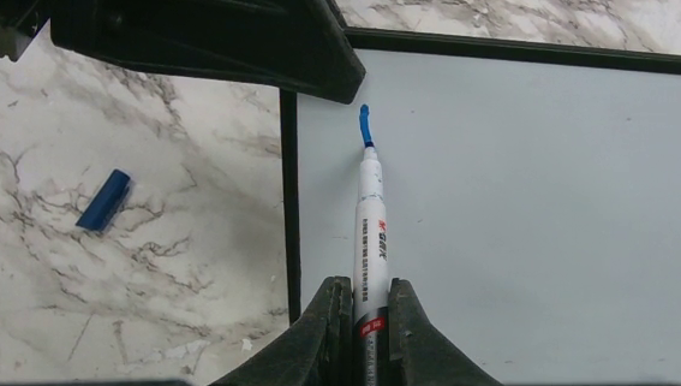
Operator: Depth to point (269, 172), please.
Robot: 0.354 m
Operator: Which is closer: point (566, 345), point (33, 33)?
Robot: point (33, 33)
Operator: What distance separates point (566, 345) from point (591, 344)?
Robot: 0.014 m
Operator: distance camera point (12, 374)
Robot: 0.311 m
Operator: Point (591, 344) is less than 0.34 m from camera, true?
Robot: yep
